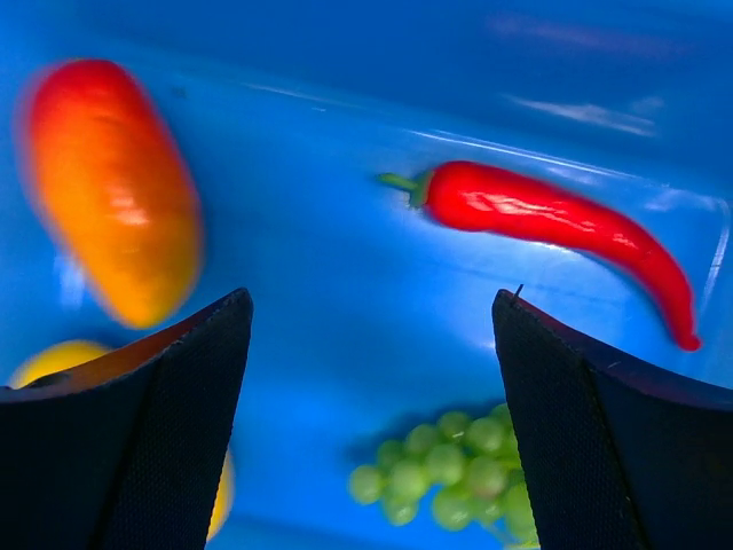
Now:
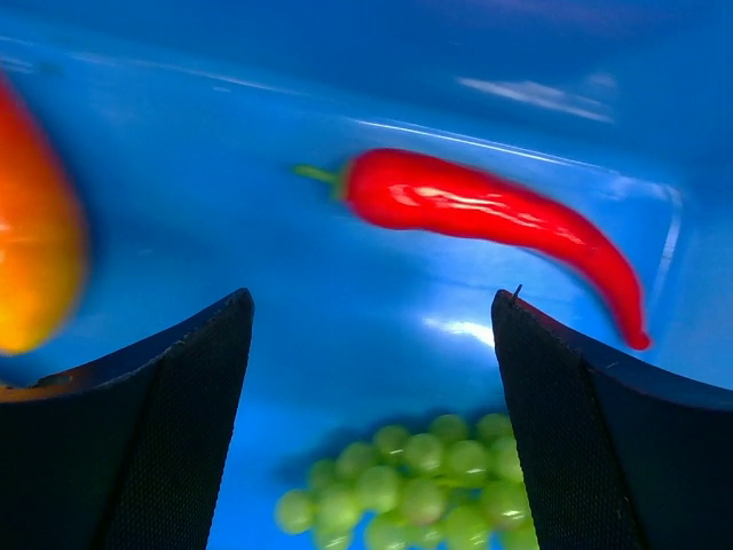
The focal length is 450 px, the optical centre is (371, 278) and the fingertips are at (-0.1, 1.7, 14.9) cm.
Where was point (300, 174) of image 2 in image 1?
[386, 182]
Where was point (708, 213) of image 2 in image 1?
out of view
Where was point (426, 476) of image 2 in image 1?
[488, 455]
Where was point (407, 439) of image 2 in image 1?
[469, 423]
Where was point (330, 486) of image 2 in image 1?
[399, 461]
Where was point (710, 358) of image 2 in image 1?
out of view
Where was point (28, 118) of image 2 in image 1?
[161, 129]
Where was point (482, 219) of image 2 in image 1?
[546, 224]
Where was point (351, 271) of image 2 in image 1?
[425, 269]
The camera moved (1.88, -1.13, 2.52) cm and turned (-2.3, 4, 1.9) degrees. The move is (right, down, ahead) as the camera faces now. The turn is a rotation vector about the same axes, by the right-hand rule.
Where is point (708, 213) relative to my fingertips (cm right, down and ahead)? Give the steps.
Same point in image 1: out of view, so can't triangulate
Estimated depth ≈ 19.9 cm
Right of the camera ≈ 15.1 cm
Down from the camera ≈ -2.9 cm
From the fingertips = (right, down, depth) - fingertips = (15.1, -2.9, 19.9) - (-0.1, 1.7, 14.9) = (15.2, -4.6, 5.0) cm
Between the fingers? no
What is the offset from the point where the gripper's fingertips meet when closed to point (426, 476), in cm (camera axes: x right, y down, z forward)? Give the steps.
Same point in image 1: (488, 455)
Lens distortion: small
With the camera's turn undone = (488, 455) rotated by (2.3, -4, -1.9) degrees = (459, 429)
Parallax in y = 429 - 476 = -47 px
Pixels from centre = 429 - 278 = 151 px
Depth = (focal length * move down - pixels from centre * move ahead) / parallax = (450 * (-1.13) - 151 * 2.52) / (-47) = (-508.5 - 380.52) / (-47) = -889.02 / (-47) = 18.9 cm
Right of the camera = (x - centre x) * depth / focal length = (426 - 371) * 18.9 / 450 = 2.3 cm
Down from the camera = (y - centre y) * depth / focal length = (476 - 278) * 18.9 / 450 = 8.3 cm
From the fingertips = (right, down, depth) - fingertips = (2.3, 8.3, 18.9) - (-0.1, 1.7, 14.9) = (2.4, 6.6, 4.0) cm
Between the fingers? no
